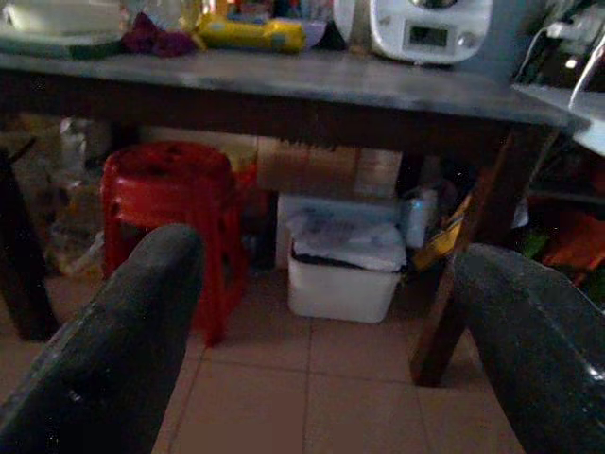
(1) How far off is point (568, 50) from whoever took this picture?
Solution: about 915 mm
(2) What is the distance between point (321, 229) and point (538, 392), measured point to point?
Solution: about 1004 mm
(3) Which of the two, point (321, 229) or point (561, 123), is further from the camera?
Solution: point (321, 229)
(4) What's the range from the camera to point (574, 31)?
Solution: about 880 mm
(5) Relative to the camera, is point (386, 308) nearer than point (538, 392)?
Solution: no
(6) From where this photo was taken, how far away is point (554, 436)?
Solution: about 64 mm
